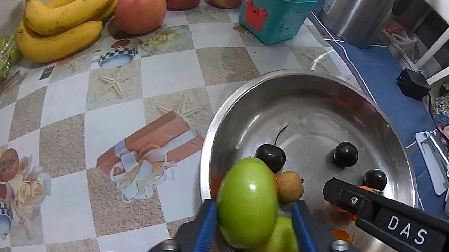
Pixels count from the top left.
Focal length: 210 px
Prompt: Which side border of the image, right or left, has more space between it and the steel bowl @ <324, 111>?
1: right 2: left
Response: 2

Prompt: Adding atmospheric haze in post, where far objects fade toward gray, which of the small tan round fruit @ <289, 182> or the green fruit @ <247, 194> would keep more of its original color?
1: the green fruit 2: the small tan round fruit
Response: 1

